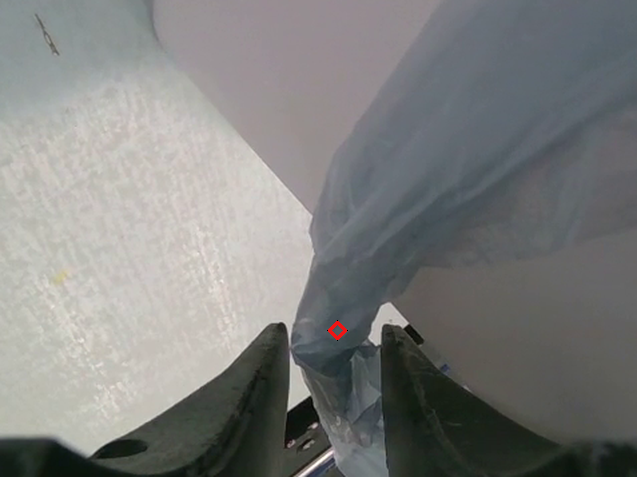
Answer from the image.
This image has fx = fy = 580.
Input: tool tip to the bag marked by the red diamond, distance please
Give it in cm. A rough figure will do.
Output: ~2 cm.
